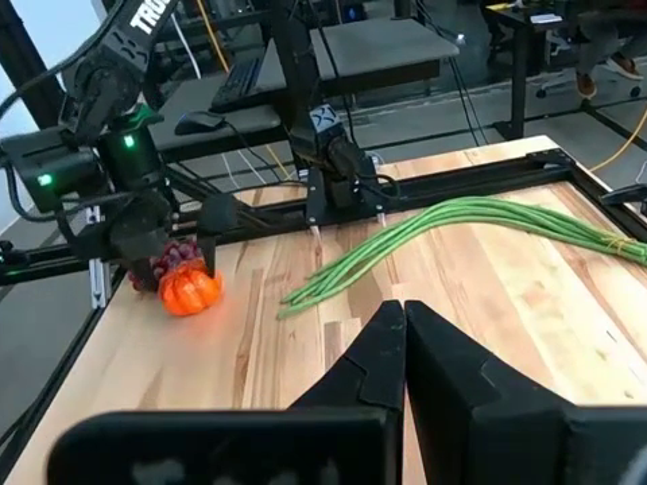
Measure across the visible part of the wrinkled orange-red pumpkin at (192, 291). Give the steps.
Actual span ≈ 6.3 cm
Opposite edges: (180, 266), (201, 309)
Span in pixels = √((201 − 180)² + (309 − 266)²) = 48 px
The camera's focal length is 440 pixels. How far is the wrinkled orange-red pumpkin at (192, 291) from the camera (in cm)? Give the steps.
Depth = focal length × actual span ÷ span in pixels = 440 × 6.3 ÷ 48 = 57.8 cm
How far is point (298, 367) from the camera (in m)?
0.475
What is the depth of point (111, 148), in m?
0.428
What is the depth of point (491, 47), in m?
3.433
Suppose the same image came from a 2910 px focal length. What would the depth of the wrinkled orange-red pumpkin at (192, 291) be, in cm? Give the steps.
Depth = focal length × actual span ÷ span in pixels = 2910 × 6.3 ÷ 48 = 381.9 cm
